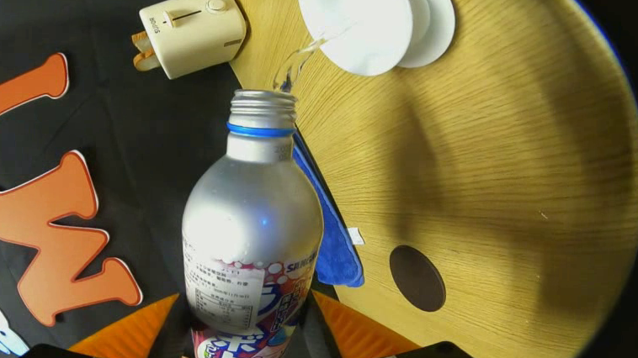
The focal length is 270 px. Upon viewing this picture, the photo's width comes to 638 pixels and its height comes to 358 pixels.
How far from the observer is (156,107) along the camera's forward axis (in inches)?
18.80

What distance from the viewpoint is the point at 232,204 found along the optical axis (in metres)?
0.085

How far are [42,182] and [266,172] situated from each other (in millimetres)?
591

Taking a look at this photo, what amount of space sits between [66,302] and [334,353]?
24.43 inches

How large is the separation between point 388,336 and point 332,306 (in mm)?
37

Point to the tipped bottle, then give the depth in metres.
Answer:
(251, 232), 0.083 metres

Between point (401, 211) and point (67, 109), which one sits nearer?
point (401, 211)

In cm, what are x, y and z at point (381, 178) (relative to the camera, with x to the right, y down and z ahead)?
(6.8, -0.1, 28.3)

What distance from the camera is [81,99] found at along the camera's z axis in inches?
15.64

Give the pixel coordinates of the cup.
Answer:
[353,7]

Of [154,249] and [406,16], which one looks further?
[154,249]

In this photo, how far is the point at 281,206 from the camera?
3.53 inches

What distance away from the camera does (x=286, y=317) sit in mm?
103

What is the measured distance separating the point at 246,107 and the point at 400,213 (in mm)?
231

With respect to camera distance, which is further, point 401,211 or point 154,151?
point 154,151

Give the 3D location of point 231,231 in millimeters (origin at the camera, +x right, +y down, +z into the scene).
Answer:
(-28, 20, 83)

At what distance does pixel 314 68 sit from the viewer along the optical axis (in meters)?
0.300

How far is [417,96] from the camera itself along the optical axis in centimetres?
19.0

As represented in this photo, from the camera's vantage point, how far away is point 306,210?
0.317 ft
